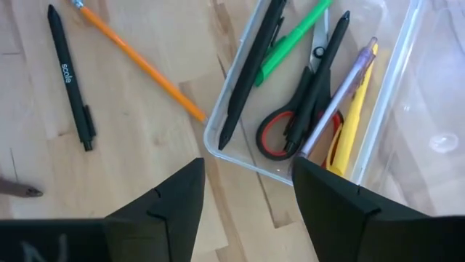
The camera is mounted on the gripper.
Prompt: If objects in the photo were listed from top to bottom, which of the green pen at (292, 36) or the yellow pen at (353, 122) would come earlier?
Response: the green pen

Prompt: Suppose the green pen at (292, 36) stays put and the gripper edges right from the camera's view. Does the gap between them shrink?
Response: yes

Prompt: Which direction, left or right, would the green pen at (292, 36) travel in this view if relocated to the gripper's other side?
Response: left

